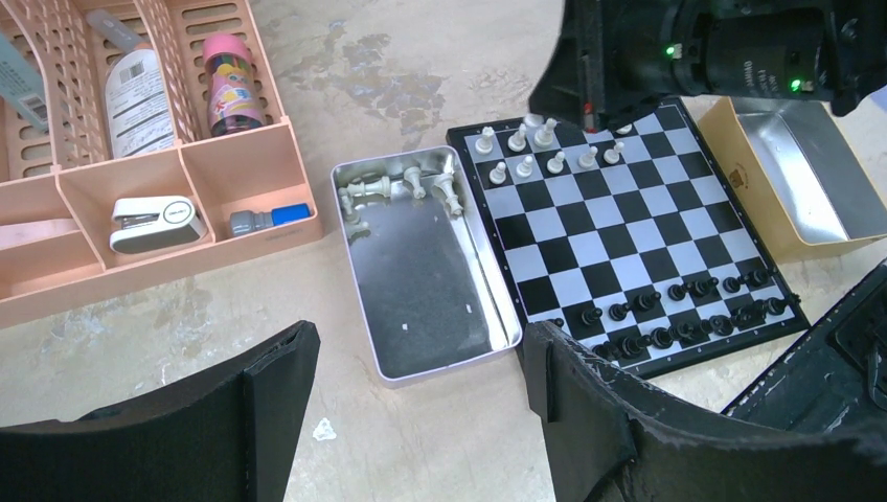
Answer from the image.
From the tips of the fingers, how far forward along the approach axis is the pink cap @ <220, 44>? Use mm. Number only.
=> 356
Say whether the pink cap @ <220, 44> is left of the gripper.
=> yep
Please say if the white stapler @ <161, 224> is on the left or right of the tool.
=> left
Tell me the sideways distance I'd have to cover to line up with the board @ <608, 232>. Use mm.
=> right 160
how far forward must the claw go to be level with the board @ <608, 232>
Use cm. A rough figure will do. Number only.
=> 23
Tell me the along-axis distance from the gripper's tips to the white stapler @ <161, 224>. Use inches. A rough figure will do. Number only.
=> 7
